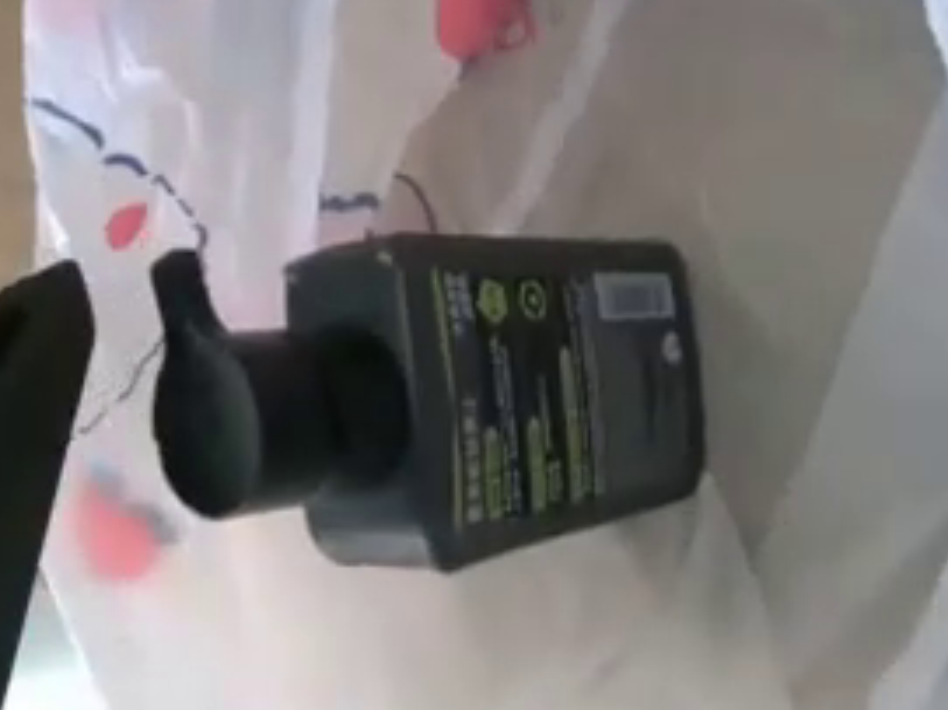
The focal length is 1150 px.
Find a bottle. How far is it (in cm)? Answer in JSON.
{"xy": [467, 403], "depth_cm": 21.1}
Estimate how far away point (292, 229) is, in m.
0.259
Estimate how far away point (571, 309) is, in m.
0.236
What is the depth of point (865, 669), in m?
0.234
